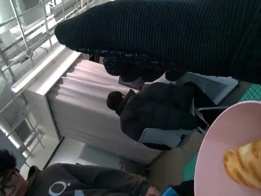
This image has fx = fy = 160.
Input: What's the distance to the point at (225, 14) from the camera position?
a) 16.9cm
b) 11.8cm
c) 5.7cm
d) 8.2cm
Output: c
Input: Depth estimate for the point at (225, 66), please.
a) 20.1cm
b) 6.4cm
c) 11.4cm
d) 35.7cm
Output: b
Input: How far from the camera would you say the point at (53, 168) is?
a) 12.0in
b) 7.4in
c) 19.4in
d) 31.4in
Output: d
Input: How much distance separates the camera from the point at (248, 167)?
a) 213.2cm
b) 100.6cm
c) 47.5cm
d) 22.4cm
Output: d
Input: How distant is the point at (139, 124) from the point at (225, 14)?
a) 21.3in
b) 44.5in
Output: b
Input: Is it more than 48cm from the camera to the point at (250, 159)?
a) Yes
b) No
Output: b
